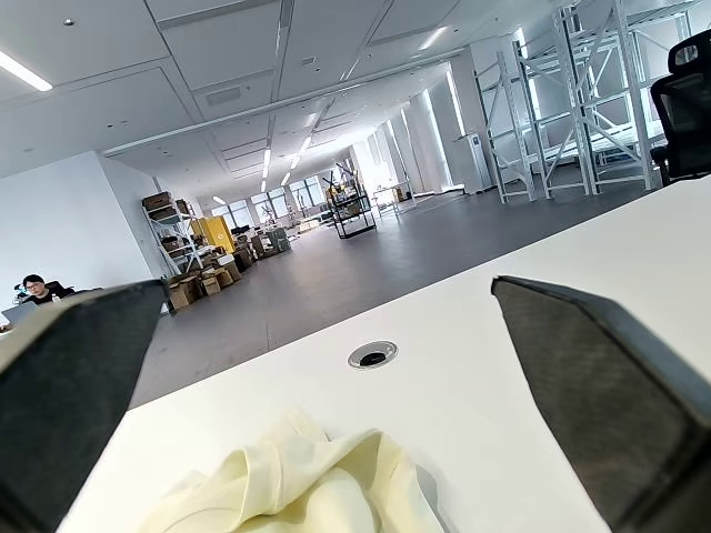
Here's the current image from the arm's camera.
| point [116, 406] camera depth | 70 mm |
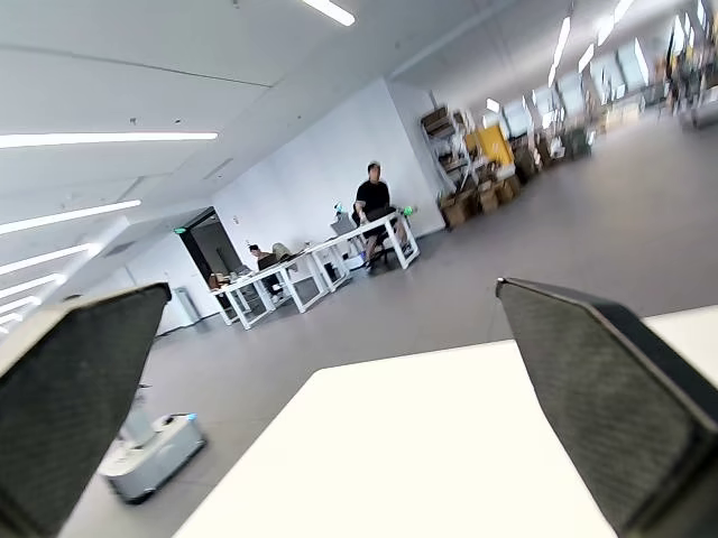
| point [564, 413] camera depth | 70 mm |
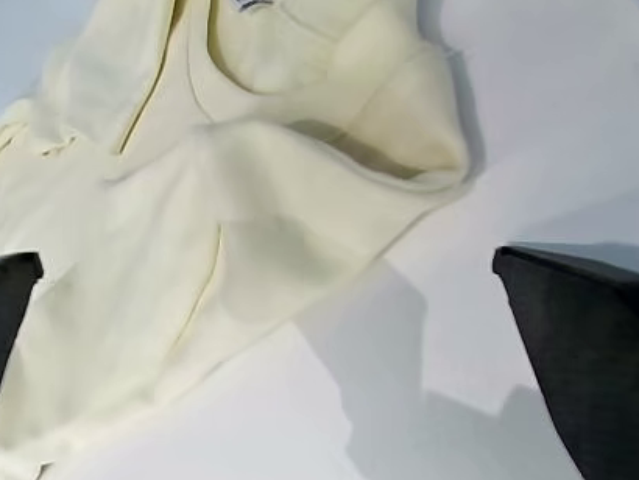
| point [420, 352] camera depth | 118 mm |
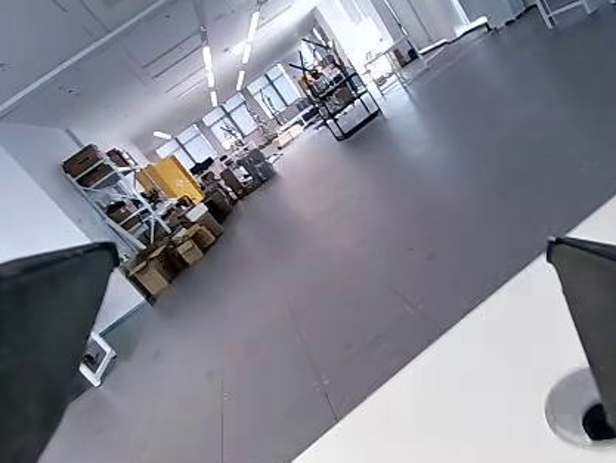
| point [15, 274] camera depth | 69 mm |
